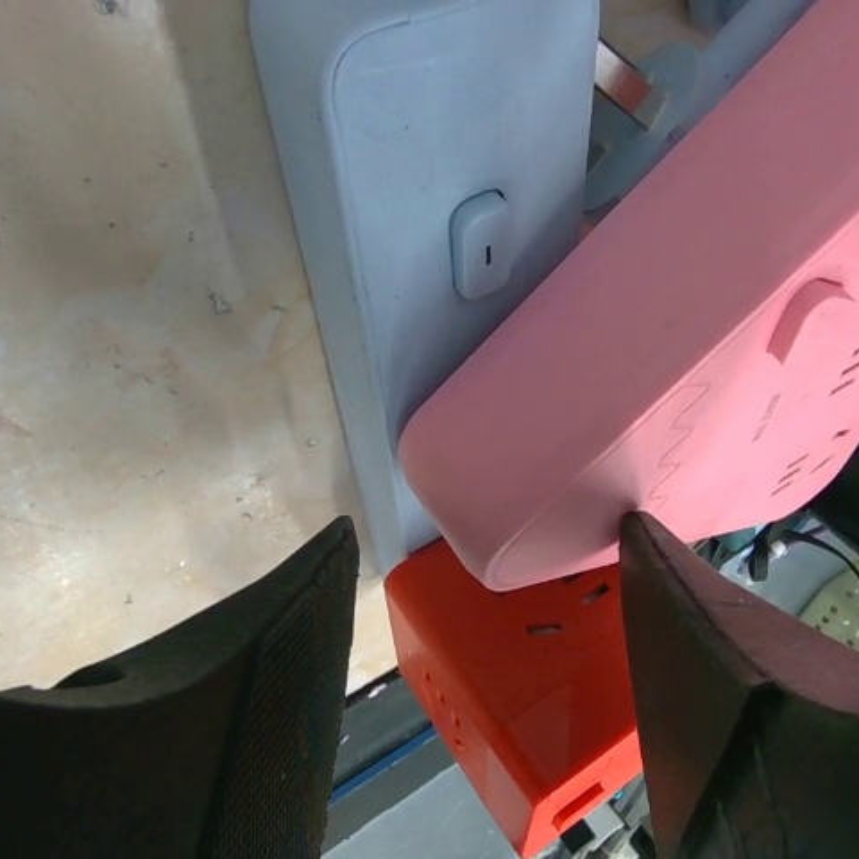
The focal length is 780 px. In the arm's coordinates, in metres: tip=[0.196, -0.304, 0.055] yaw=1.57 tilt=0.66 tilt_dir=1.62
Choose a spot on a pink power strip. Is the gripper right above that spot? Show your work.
Pink power strip: at (677, 389)
Going straight down, the gripper lands at: (492, 530)
Offset right in the image ≈ 0.019 m
Offset up in the image ≈ 0.043 m
Image right, in the arm's axes = (cos(yaw), sin(yaw)) = (cos(1.57), sin(1.57)) = (0.001, 1.000)
Image up, in the arm's axes = (-sin(yaw), cos(yaw)) = (-1.000, 0.001)
Move = offset right × image right + offset up × image up = 0.019 × (0.001, 1.000) + 0.043 × (-1.000, 0.001) = (-0.043, 0.019) m
New position = tip + move = (0.196, -0.304) + (-0.043, 0.019) = (0.153, -0.285) m
Length of the move = √((-0.043)² + 0.019²) = 0.047 m
Lined up (within 0.02 m)? 0.047 ≥ 0.02, so no
